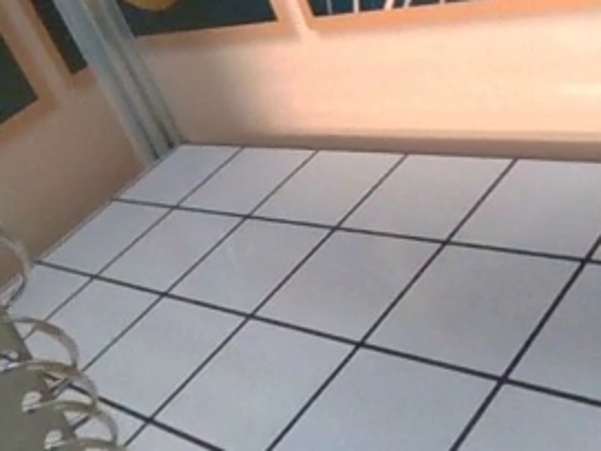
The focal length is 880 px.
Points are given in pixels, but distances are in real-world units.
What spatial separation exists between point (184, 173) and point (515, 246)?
39.7cm

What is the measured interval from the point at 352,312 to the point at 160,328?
15.6 cm

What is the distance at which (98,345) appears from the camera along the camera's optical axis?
64.5cm

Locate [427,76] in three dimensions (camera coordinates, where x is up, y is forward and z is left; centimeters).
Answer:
(11.5, 67.6, -9.8)

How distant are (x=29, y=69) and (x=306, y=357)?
48.2 cm

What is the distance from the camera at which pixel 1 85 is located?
0.842 meters

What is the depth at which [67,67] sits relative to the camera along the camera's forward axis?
889mm

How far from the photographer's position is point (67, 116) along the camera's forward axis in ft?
2.928

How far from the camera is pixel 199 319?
0.623 meters

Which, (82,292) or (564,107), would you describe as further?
(82,292)

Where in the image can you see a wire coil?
(82,443)

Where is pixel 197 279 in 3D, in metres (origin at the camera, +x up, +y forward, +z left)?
(-0.042, 0.669, 0.079)

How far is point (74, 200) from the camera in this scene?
0.901 metres

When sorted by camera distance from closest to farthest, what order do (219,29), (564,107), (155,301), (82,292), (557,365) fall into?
(557,365) < (564,107) < (155,301) < (82,292) < (219,29)

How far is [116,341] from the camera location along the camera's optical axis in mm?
641

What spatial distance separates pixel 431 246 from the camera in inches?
23.01

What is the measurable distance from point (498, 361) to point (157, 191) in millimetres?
457

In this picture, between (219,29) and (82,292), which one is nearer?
(82,292)
